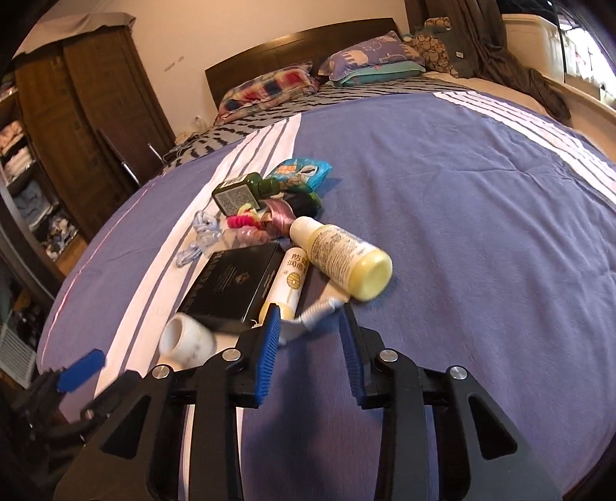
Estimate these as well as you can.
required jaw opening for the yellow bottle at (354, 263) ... 2.8 cm
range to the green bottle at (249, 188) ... 24.6 cm
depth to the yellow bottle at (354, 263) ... 12.7 cm
